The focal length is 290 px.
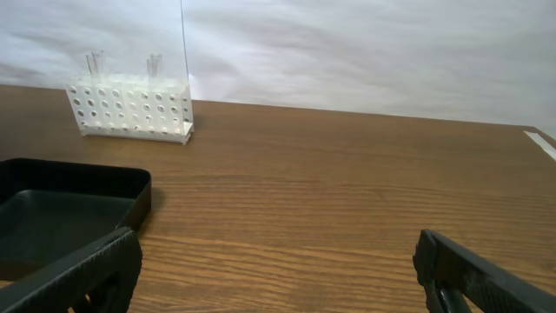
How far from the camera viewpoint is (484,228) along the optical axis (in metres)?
0.35

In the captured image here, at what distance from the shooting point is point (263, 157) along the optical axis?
0.45 metres

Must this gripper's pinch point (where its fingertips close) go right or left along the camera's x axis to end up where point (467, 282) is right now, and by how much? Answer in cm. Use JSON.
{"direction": "right", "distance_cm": 4.9}

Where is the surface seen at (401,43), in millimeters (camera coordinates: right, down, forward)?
(245, -225, 553)

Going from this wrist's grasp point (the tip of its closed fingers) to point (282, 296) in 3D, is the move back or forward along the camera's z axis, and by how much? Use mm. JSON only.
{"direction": "forward", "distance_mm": 161}

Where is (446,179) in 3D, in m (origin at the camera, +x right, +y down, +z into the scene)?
(0.261, 0.031, 0.436)

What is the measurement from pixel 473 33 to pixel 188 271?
24.91 inches

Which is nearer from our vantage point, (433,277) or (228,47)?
(433,277)

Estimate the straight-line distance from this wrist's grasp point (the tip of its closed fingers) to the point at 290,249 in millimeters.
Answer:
218

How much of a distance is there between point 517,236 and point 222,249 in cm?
35.3

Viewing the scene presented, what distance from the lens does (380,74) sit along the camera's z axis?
58.6cm

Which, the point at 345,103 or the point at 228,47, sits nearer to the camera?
the point at 228,47

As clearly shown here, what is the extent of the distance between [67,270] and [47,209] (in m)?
0.34

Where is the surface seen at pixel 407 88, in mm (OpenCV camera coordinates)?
(275, -150, 598)

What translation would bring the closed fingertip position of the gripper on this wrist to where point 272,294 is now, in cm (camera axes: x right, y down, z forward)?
(-0.4, 9.4, 16.1)

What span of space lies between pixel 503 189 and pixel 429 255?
445 millimetres

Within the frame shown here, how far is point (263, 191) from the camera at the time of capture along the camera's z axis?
38.4 centimetres

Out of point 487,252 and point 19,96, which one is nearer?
point 487,252

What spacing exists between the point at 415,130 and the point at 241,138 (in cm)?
35.1

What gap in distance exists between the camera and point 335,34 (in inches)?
21.64

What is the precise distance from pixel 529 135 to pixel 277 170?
562mm

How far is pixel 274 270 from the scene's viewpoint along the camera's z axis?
0.926ft

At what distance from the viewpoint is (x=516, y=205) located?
39.4 cm

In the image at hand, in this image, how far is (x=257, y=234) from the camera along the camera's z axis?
1.053 ft

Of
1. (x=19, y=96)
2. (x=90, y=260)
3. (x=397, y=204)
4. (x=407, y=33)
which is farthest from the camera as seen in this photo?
(x=19, y=96)

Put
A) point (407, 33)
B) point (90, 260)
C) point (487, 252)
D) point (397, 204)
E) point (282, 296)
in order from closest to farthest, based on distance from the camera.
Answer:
point (90, 260), point (282, 296), point (487, 252), point (397, 204), point (407, 33)

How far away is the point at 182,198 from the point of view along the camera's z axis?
362 mm
